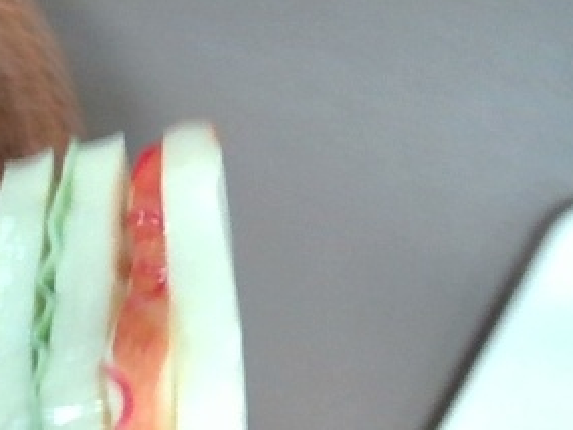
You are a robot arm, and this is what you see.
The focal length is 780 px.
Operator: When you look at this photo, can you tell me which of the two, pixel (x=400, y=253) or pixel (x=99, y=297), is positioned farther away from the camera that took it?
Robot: Pixel (x=400, y=253).
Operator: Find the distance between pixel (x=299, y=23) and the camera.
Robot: Its depth is about 0.410 metres.
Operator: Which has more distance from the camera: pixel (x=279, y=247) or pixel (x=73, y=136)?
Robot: Pixel (x=279, y=247) sits farther back.
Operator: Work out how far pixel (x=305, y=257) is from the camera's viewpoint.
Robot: Its depth is about 0.431 metres.
